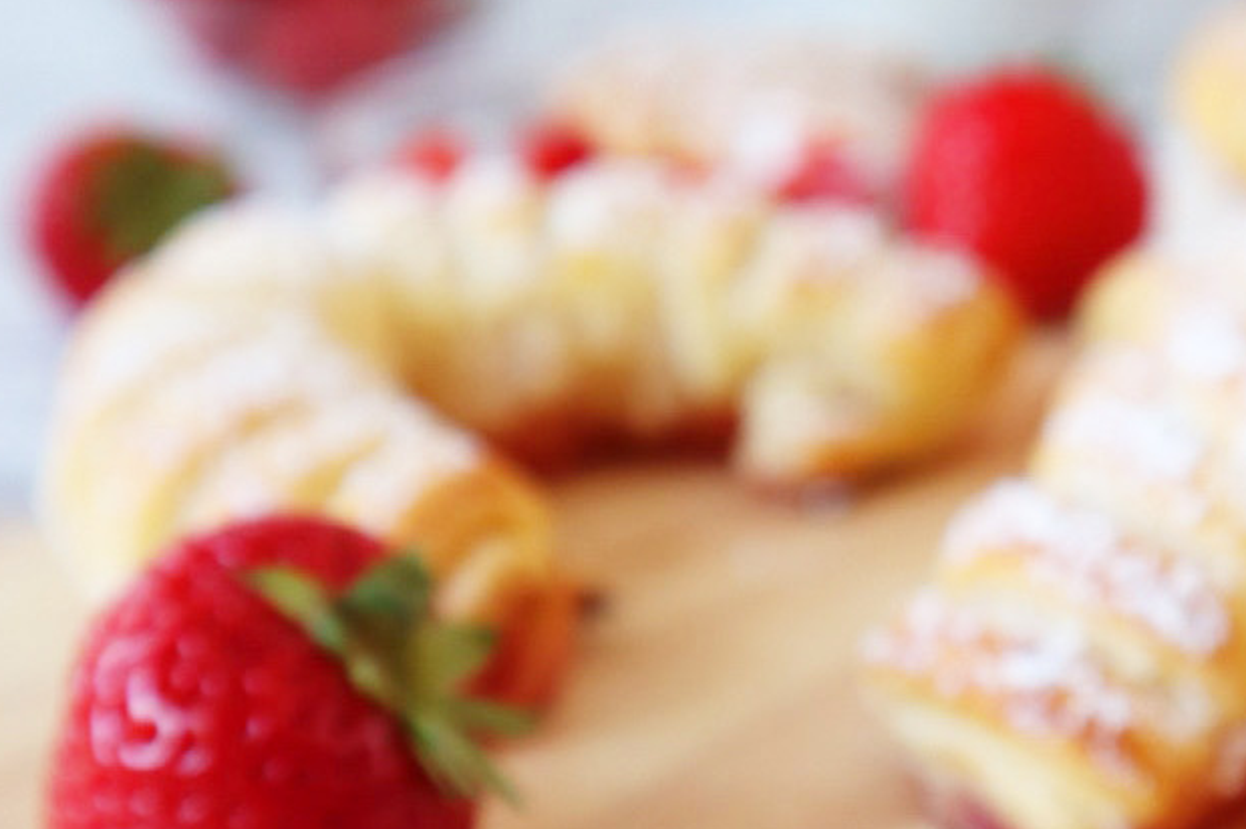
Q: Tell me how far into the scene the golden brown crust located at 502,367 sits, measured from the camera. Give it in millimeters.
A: 394 mm
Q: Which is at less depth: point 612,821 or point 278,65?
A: point 612,821
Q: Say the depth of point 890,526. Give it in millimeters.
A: 392 mm
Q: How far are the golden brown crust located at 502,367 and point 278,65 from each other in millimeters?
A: 118 mm
